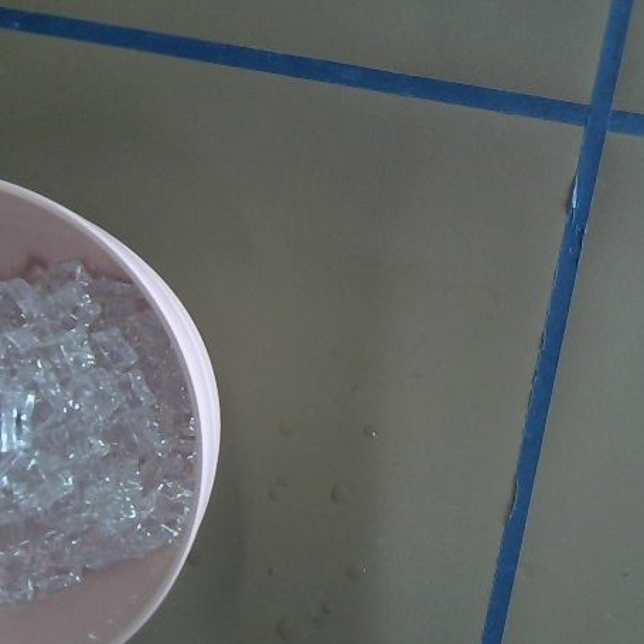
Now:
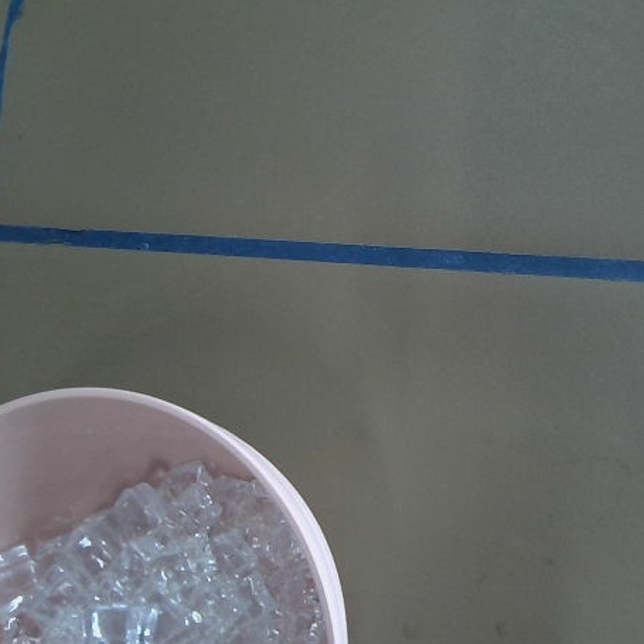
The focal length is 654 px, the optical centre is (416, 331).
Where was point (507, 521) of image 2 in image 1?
[382, 338]
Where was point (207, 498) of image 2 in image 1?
[86, 297]
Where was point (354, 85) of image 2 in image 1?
out of view
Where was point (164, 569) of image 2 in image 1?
[40, 360]
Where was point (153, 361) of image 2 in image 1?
[28, 155]
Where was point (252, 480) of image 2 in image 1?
[130, 282]
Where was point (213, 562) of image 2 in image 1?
[91, 357]
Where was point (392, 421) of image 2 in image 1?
[279, 236]
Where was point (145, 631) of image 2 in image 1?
[21, 416]
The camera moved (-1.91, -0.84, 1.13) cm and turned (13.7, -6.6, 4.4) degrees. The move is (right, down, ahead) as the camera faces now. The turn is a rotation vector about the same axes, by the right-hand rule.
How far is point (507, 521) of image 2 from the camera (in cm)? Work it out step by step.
Match in image 1: (382, 338)
Lens distortion: small
With the camera's turn undone = (382, 338) rotated by (-13.7, 6.6, -4.4) degrees = (465, 498)
Parallax in x = 465 - 507 = -42 px
Pixels from centre = 465 - 416 = 49 px
Depth = (focal length * move right - pixels from centre * move ahead) / parallax = (654 * (-1.91) - 49 * 1.13) / (-42) = (-1249.14 - 55.37) / (-42) = -1304.51 / (-42) = 31.1 cm
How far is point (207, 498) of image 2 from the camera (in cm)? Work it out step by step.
Match in image 1: (86, 297)
Lens distortion: small
With the camera's turn undone = (86, 297) rotated by (-13.7, 6.6, -4.4) degrees = (175, 475)
Parallax in x = 175 - 207 = -32 px
Pixels from centre = 175 - 416 = -241 px
Depth = (focal length * move right - pixels from centre * move ahead) / parallax = (654 * (-1.91) - (-241) * 1.13) / (-32) = (-1249.14 - (-272.33)) / (-32) = -976.81 / (-32) = 30.5 cm
